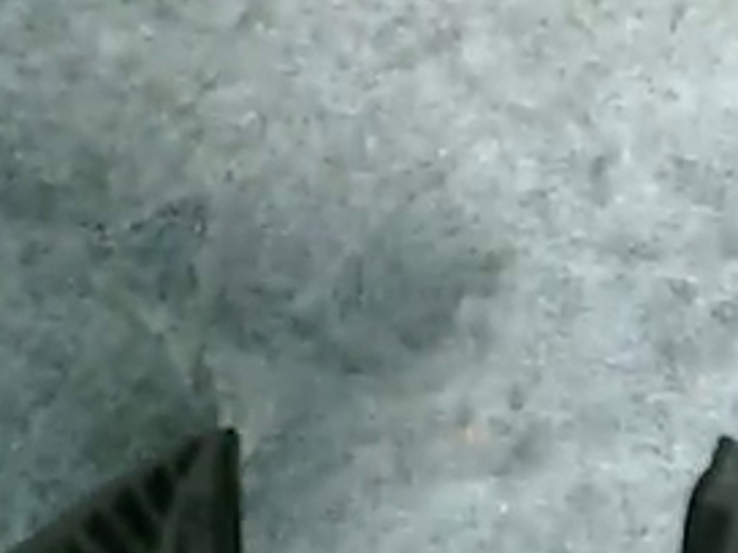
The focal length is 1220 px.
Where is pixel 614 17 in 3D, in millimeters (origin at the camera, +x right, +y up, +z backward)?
(39, 41, -192)

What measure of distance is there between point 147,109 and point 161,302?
1.17 inches

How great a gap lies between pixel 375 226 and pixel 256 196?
0.71 inches

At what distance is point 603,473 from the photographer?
0.565 ft

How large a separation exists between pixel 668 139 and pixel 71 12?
93 millimetres

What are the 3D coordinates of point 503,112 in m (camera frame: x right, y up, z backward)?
(0.020, 0.025, -0.186)

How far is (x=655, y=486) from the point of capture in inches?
6.79

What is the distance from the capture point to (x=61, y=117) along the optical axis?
0.584ft

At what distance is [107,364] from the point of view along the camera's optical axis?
0.17 metres

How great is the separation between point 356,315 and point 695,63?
68 mm

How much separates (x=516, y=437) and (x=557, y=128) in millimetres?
48

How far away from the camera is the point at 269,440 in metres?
0.17

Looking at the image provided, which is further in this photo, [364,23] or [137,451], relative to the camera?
[364,23]

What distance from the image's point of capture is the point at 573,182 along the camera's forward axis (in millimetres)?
184

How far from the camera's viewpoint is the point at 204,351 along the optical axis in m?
0.17

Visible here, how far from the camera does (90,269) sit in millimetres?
172

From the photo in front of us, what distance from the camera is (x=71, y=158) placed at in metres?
0.18

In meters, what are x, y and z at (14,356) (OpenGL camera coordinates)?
(-0.049, -0.011, -0.168)
